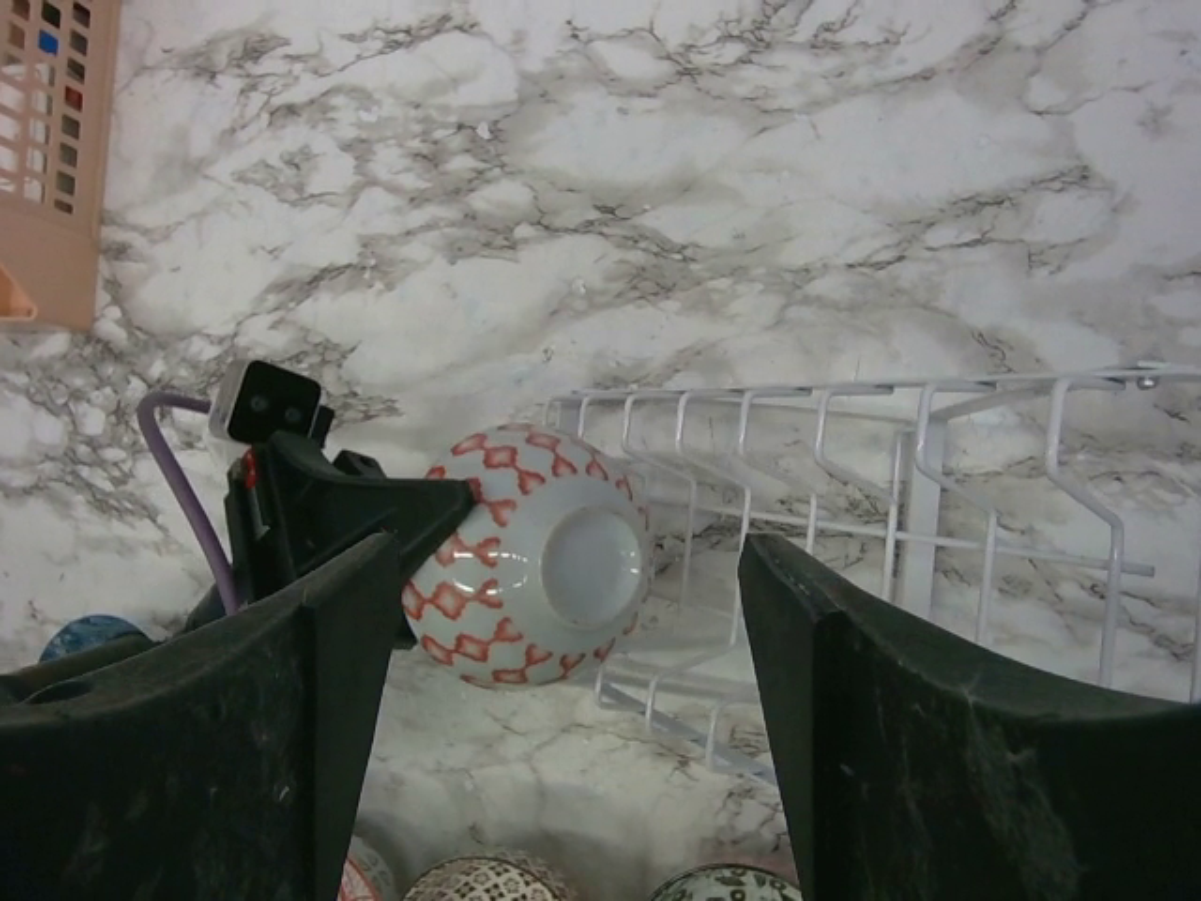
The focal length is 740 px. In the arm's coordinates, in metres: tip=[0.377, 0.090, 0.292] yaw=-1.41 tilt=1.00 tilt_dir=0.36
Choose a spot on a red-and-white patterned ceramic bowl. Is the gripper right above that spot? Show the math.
Red-and-white patterned ceramic bowl: pixel (532, 592)
Going straight down, the gripper lands at: (725, 530)
Gap right in the picture ≈ -0.055 m
Gap up in the picture ≈ -0.020 m
Picture right, in the arm's axes = (cos(yaw), sin(yaw)) = (cos(-1.41), sin(-1.41)) = (0.160, -0.987)
Picture up, in the arm's axes = (-sin(yaw), cos(yaw)) = (0.987, 0.160)
Move = gap right × picture right + gap up × picture up = -0.055 × (0.160, -0.987) + (-0.020) × (0.987, 0.160) = (-0.029, 0.051) m
Goal = tip + move = (0.377, 0.090) + (-0.029, 0.051) = (0.348, 0.141) m
Distance to move = √((-0.029)² + 0.051²) = 0.059 m
Lined up (within 0.02 m)? 0.059 ≥ 0.02, so no
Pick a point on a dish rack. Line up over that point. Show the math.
Dish rack: pixel (1019, 511)
Going straight down, the gripper lands at: (725, 530)
Gap right in the picture ≈ 0.149 m
Gap up in the picture ≈ 0.009 m
Picture right, in the arm's axes = (cos(yaw), sin(yaw)) = (cos(-1.41), sin(-1.41)) = (0.160, -0.987)
Picture up, in the arm's axes = (-sin(yaw), cos(yaw)) = (0.987, 0.160)
Move = gap right × picture right + gap up × picture up = 0.149 × (0.160, -0.987) + 0.009 × (0.987, 0.160) = (0.033, -0.146) m
Goal = tip + move = (0.377, 0.090) + (0.033, -0.146) = (0.410, -0.056) m
Distance to move = √(0.033² + (-0.146)²) = 0.150 m
Already lined up (within 0.02 m)? 0.150 ≥ 0.02, so no
